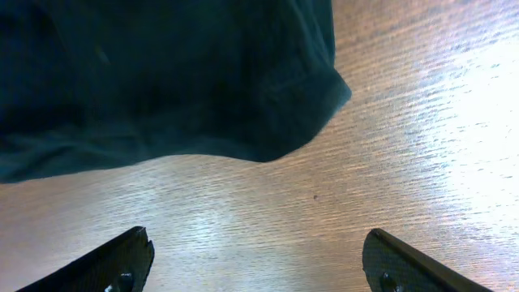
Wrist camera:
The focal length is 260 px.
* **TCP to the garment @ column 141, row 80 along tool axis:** 7.4 centimeters
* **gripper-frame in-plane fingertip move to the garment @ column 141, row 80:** left: 6.4 centimeters, then up: 4.3 centimeters
